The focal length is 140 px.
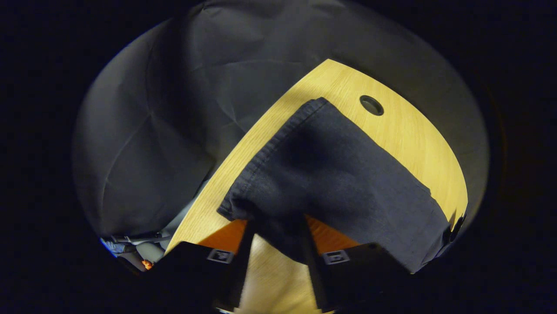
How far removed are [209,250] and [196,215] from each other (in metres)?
0.083

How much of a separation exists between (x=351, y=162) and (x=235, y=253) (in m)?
0.158

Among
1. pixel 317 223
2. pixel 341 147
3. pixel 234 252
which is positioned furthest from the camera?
pixel 341 147

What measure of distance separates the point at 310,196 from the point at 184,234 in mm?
160

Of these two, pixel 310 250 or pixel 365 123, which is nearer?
pixel 310 250

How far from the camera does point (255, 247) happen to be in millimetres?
120

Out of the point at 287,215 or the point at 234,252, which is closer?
the point at 234,252

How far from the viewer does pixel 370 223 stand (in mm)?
127

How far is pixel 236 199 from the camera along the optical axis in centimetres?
13.4

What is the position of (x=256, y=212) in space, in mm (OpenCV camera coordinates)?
(-22, 60, 130)

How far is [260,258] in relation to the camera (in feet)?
0.378

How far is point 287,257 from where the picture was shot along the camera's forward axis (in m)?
0.115

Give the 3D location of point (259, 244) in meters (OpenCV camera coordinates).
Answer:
(-0.020, 0.103, 0.122)

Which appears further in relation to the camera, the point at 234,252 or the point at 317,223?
the point at 317,223

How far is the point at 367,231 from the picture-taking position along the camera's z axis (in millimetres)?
123

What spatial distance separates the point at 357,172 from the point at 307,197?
7.3 centimetres

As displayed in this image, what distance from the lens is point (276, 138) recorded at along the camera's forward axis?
15.8cm

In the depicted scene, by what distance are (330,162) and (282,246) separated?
0.383ft

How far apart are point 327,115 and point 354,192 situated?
119mm

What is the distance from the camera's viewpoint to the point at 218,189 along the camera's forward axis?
14.2 cm

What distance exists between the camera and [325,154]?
15.4 centimetres

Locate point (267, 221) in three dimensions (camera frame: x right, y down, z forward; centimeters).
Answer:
(-1.0, 7.0, 12.7)

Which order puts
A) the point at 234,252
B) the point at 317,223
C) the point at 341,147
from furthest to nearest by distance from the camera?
the point at 341,147 → the point at 317,223 → the point at 234,252
